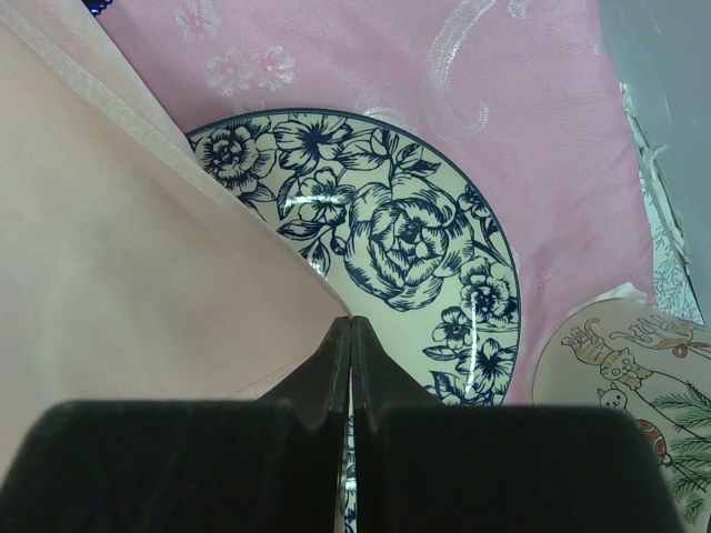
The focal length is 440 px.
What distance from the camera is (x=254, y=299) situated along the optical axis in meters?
0.19

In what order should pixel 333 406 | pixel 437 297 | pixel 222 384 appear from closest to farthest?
pixel 333 406 < pixel 222 384 < pixel 437 297

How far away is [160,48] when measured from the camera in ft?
0.55

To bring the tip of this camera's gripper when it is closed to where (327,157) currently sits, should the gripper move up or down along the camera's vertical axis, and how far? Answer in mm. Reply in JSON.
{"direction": "up", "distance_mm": 68}

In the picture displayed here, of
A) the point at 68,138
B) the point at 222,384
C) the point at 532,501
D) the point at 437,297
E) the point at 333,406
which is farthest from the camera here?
the point at 437,297

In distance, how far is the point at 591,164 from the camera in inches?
8.63

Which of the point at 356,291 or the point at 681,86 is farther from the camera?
the point at 681,86

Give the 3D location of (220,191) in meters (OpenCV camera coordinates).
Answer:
(-0.052, -0.030, 0.166)

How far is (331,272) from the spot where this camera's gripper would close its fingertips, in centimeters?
6.0

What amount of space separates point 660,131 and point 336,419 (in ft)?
0.95

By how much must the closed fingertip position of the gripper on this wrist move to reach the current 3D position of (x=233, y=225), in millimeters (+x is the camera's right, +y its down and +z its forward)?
(-47, -37, 23)

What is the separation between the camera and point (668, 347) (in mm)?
212

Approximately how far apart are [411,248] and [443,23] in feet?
0.33

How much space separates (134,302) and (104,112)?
0.237 ft

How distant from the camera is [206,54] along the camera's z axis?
17.2 centimetres

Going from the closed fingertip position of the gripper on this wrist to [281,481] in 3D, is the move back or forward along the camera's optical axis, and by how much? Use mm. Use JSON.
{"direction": "back", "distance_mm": 114}

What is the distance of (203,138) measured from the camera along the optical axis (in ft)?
0.54

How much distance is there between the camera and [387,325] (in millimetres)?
221

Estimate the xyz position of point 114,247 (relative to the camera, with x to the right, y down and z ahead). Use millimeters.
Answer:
(-93, -9, 168)

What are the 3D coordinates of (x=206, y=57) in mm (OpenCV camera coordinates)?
(-60, -85, 173)

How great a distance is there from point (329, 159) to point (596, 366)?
0.579 feet

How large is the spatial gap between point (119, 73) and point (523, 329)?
0.23m

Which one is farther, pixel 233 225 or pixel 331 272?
pixel 331 272

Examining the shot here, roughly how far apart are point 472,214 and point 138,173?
144 millimetres

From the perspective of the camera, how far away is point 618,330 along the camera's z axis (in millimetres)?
237

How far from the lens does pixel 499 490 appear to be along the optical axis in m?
0.03

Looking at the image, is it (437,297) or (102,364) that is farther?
(437,297)
